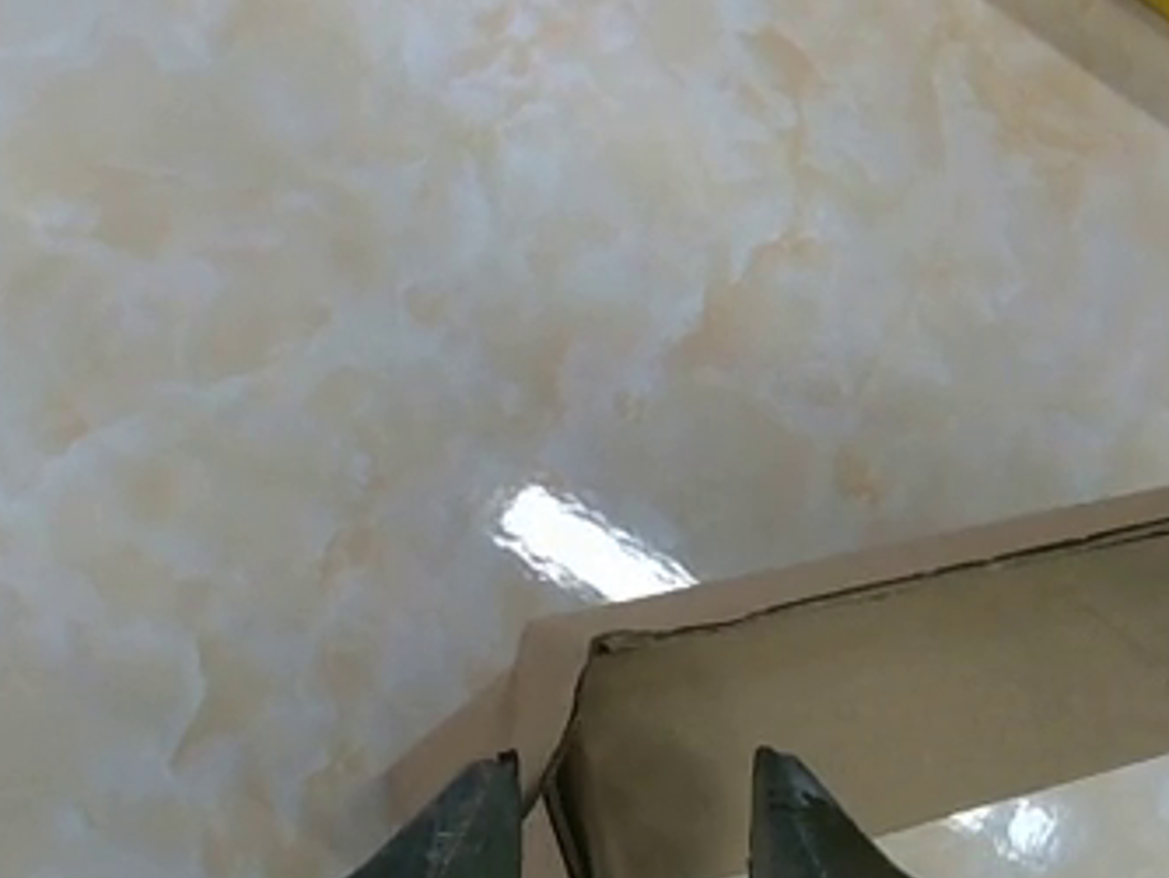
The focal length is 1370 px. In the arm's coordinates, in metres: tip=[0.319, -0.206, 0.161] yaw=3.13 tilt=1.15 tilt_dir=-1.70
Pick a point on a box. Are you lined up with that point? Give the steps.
Box: at (1027, 662)
Spot straight below the gripper: (609, 799)
Error right in the picture ≈ 0.056 m
Error up in the picture ≈ 0.019 m
Picture right, in the arm's axes = (cos(yaw), sin(yaw)) = (cos(3.13), sin(3.13)) = (-1.000, 0.012)
Picture up, in the arm's axes = (-sin(yaw), cos(yaw)) = (-0.012, -1.000)
Move = error right × picture right + error up × picture up = 0.056 × (-1.000, 0.012) + 0.019 × (-0.012, -1.000) = (-0.056, -0.018) m
Target = tip + move = (0.319, -0.206) + (-0.056, -0.018) = (0.263, -0.224) m
Distance to move = √((-0.056)² + (-0.018)²) = 0.059 m
Lined up (within 0.02 m)? 0.059 ≥ 0.02, so no
